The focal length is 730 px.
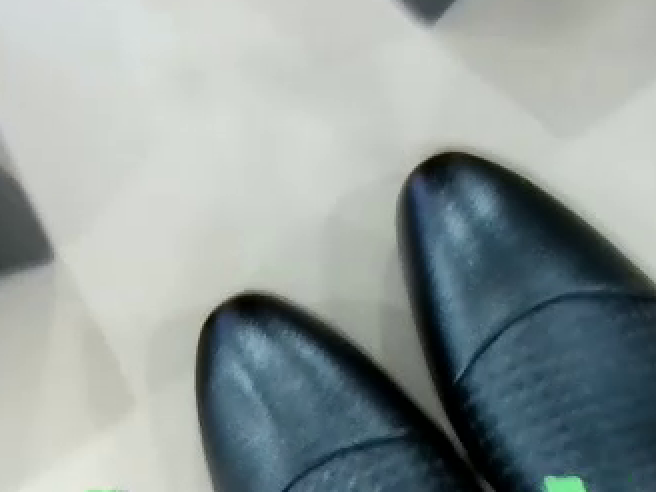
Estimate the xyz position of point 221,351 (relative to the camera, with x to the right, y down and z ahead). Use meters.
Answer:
(-0.034, 0.033, 0.225)

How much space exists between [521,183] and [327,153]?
0.077m

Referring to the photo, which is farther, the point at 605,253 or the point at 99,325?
the point at 99,325

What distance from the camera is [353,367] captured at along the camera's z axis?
0.221 metres

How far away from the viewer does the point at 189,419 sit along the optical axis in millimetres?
258

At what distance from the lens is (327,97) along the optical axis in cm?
27.6

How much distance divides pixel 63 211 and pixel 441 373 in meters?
0.164

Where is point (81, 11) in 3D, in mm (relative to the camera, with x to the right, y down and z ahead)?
(-109, -105, 298)

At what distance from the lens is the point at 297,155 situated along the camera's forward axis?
0.273 metres

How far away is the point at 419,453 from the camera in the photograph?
0.202 m

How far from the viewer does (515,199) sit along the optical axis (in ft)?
0.724

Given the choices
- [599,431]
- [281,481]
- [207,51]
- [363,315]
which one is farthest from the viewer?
[207,51]

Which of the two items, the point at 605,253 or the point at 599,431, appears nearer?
the point at 599,431

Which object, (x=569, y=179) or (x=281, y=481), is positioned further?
(x=569, y=179)

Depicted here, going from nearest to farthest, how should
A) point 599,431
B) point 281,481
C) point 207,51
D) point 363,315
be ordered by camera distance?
point 599,431 → point 281,481 → point 363,315 → point 207,51

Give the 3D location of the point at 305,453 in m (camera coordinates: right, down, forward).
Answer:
(-0.007, 0.060, 0.206)

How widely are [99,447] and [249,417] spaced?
80 millimetres

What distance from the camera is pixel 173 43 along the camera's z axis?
0.289 m

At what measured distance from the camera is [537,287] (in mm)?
206

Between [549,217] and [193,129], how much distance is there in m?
0.141

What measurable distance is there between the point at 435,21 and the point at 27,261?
0.588 feet

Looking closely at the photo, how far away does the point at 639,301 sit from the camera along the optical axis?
208mm

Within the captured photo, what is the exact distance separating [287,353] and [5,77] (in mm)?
187
